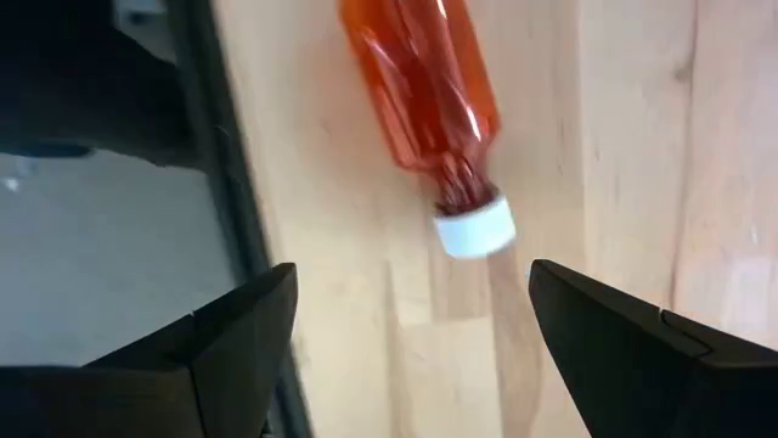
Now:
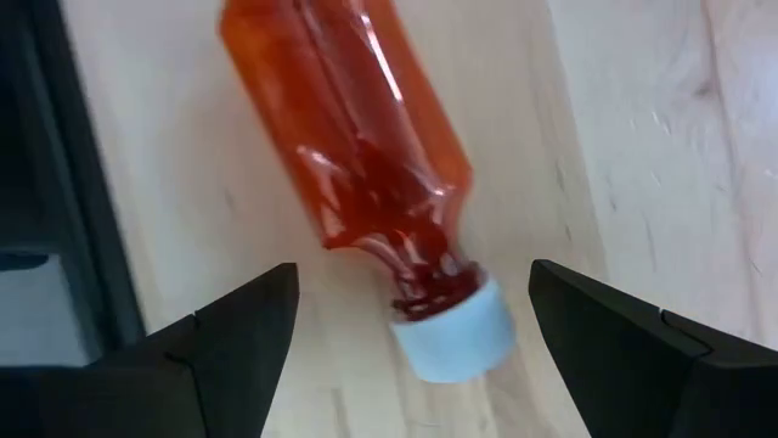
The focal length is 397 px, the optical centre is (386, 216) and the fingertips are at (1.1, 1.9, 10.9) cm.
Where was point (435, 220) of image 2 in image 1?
[474, 153]
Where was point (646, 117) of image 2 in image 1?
[633, 91]
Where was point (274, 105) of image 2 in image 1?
[370, 51]
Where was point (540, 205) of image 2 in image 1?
[544, 148]
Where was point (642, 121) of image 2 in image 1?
[630, 93]
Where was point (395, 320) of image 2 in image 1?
[434, 214]
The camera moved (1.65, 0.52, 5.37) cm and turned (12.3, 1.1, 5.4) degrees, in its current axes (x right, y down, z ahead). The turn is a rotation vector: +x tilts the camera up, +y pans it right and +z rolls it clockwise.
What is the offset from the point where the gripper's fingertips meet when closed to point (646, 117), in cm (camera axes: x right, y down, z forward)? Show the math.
Same point in image 1: (633, 91)
Lens distortion: small
Without the rotation = (633, 91) rotated by (-12.3, -1.1, -5.4) degrees = (603, 160)
Parallax in x = 603 − 646 = -43 px
Pixels from centre = 603 − 386 = 217 px
Depth = (focal length × move right − pixels from centre × move ahead) / parallax = (397 × 1.65 − 217 × 5.37) / (-43) = (655.05 − 1165.29) / (-43) = -510.24 / (-43) = 11.9 cm
Right of the camera = (x − centre x) × depth / focal length = (646 − 386) × 11.9 / 397 = 7.8 cm
Down from the camera = (y − centre y) × depth / focal length = (117 − 216) × 11.9 / 397 = -3.0 cm
Offset = (right, down, depth) − fingertips = (7.8, -3.0, 11.9) − (1.1, 1.9, 10.9) = (6.7, -4.9, 1.0) cm
Between the fingers? no
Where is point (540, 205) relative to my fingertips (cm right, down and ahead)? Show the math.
Same point in image 1: (544, 148)
Lens distortion: small
Without the rotation = (544, 148) rotated by (-12.3, -1.1, -5.4) degrees = (530, 220)
Parallax in y = 220 − 205 = 15 px
Pixels from centre = 220 − 216 = 4 px
Depth = (focal length × move down − pixels from centre × move ahead) / parallax = (397 × 0.52 − 4 × 5.37) / 15 = (206.44 − 21.48) / 15 = 184.96 / 15 = 12.3 cm
Right of the camera = (x − centre x) × depth / focal length = (540 − 386) × 12.3 / 397 = 4.8 cm
Down from the camera = (y − centre y) × depth / focal length = (205 − 216) × 12.3 / 397 = -0.3 cm
Offset = (right, down, depth) − fingertips = (4.8, -0.3, 12.3) − (1.1, 1.9, 10.9) = (3.7, -2.2, 1.4) cm
Between the fingers? no
